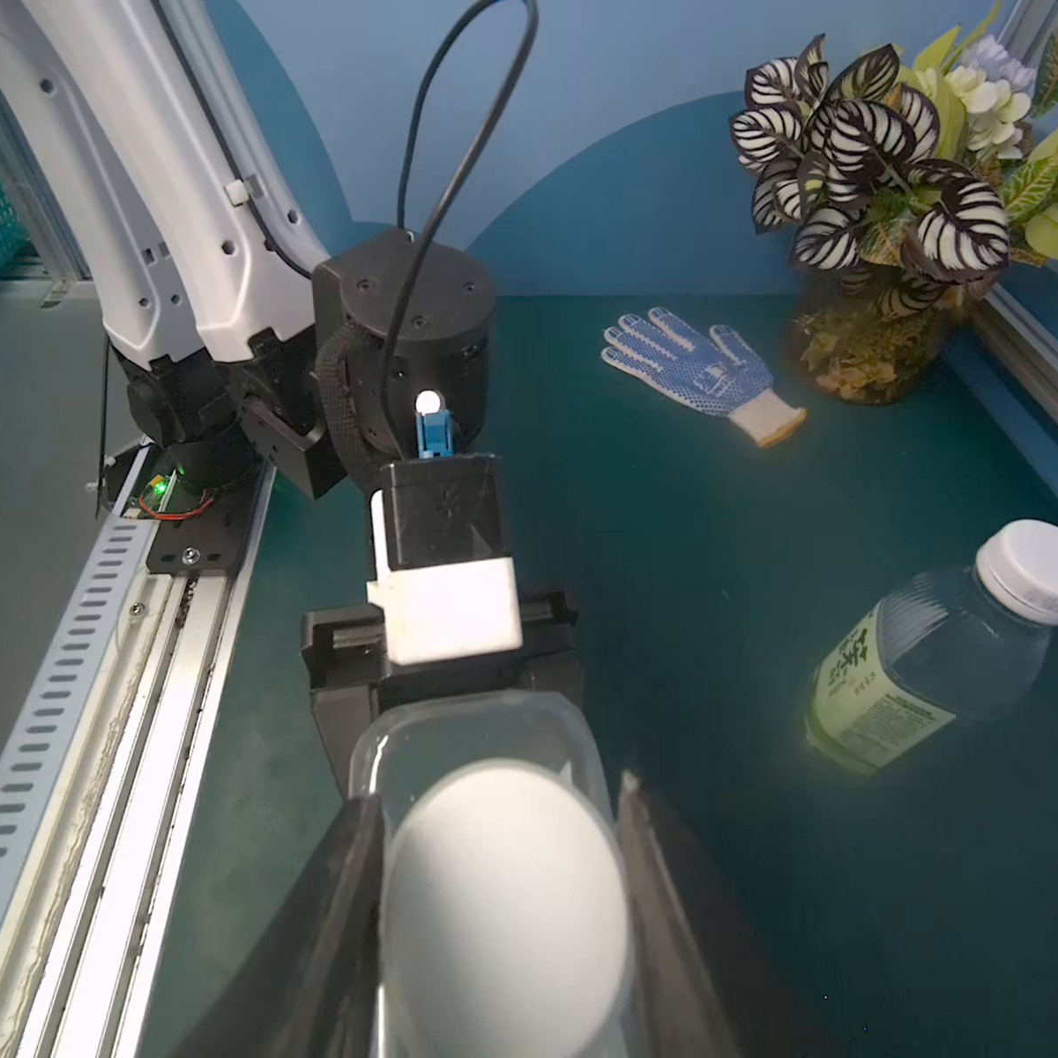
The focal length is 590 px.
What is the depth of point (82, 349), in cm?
64.8
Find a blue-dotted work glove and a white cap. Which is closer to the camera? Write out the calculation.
Blue-dotted work glove: pixel (708, 372), depth ≈ 64.9 cm
White cap: pixel (1038, 567), depth ≈ 25.3 cm
Depths: 25.3 < 64.9
Answer: white cap
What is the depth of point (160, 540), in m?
0.483
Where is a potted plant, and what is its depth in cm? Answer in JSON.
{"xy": [902, 167], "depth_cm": 43.6}
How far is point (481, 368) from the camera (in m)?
0.229
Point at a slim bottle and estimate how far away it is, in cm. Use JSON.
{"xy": [943, 655], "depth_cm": 28.8}
